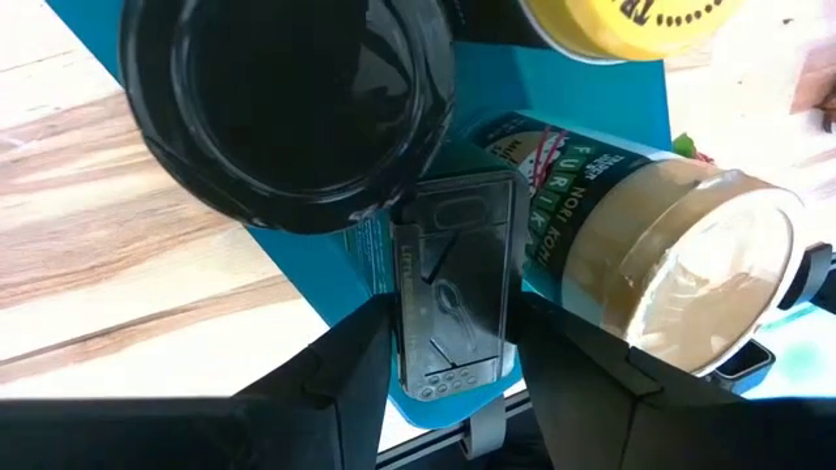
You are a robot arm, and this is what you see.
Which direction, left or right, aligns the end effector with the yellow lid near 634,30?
Should be right.

